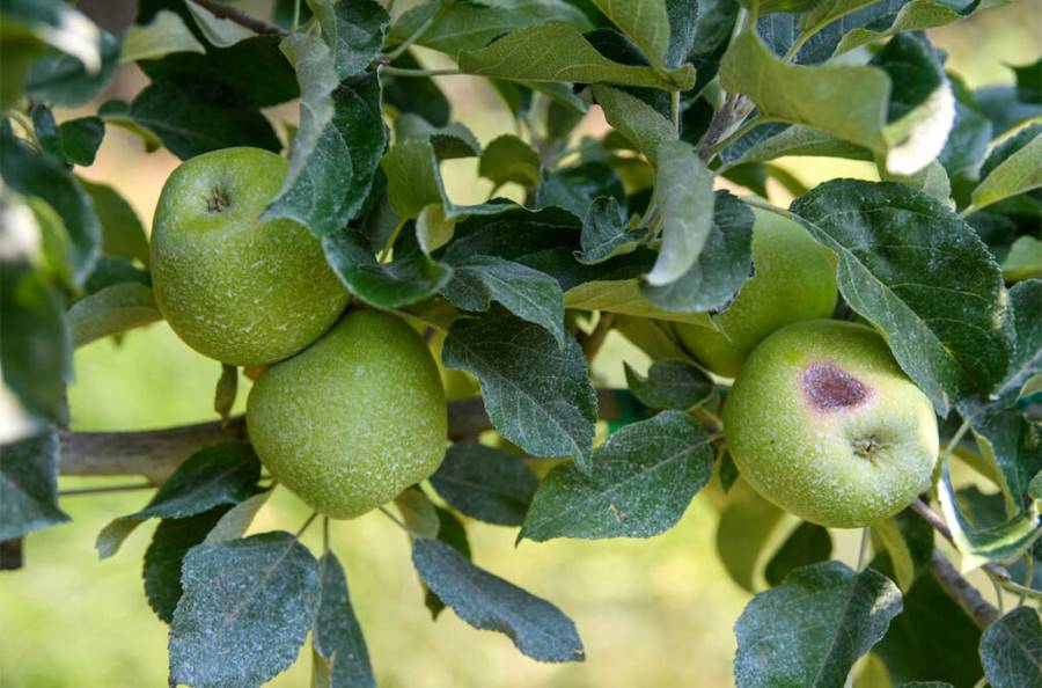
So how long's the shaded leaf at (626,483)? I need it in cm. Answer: Approximately 7.0 centimeters.
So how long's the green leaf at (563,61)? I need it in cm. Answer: Approximately 7.4 centimeters.
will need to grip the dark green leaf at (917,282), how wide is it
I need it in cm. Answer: Approximately 4.4 centimeters.
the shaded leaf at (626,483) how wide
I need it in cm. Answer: Approximately 3.6 centimeters.
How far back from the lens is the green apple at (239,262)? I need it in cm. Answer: Approximately 51.5 centimeters.
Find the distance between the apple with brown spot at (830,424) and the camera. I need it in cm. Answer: Approximately 54.0 centimeters.
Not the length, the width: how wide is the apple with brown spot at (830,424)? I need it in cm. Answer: Approximately 7.1 centimeters.
